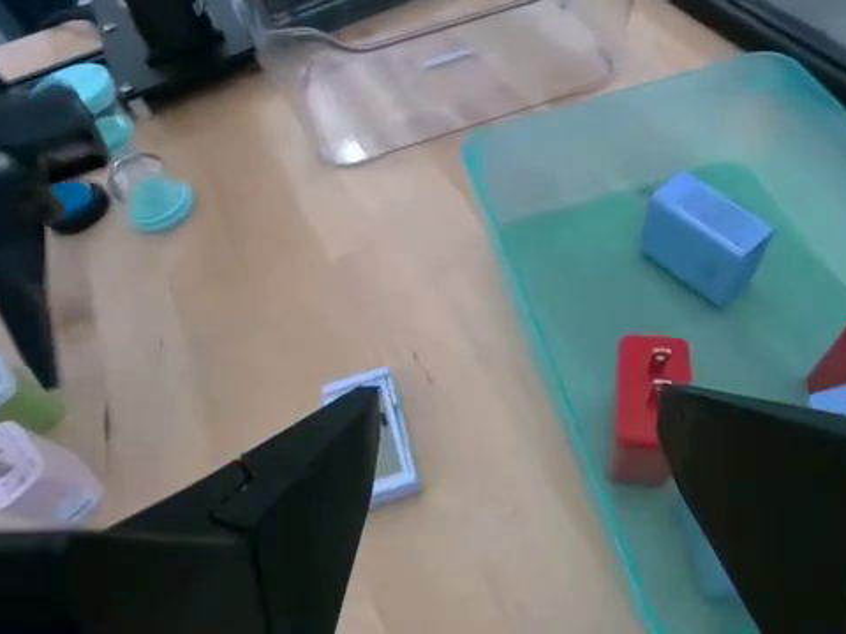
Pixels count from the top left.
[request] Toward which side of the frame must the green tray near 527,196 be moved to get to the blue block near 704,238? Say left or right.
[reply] Right
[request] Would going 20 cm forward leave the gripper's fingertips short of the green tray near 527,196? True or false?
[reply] True
